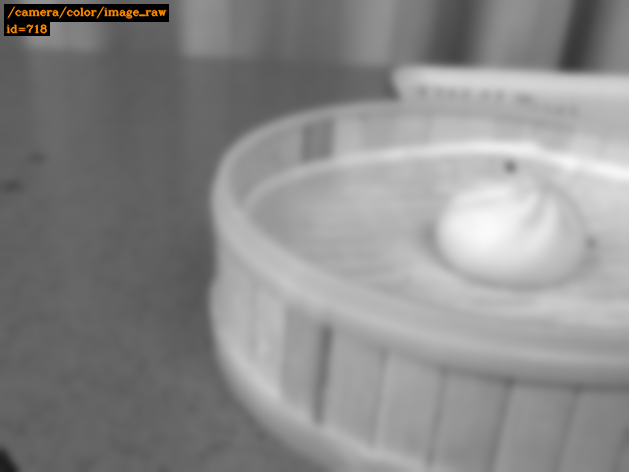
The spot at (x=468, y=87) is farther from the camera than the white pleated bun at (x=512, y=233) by 16.1 inches.
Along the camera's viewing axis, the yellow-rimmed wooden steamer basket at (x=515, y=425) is 8.4 inches out.
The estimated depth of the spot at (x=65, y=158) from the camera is 19.1 inches.
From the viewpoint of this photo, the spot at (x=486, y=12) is 29.8 inches away.
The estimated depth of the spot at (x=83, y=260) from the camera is 14.4 inches.
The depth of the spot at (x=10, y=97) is 23.8 inches.
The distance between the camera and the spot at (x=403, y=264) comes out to 12.5 inches.
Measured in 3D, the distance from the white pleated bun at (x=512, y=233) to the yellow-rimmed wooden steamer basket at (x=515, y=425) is 3.9 inches.
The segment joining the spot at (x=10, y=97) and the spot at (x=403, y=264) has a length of 16.2 inches.
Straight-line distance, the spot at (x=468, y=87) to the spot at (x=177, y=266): 16.4 inches.
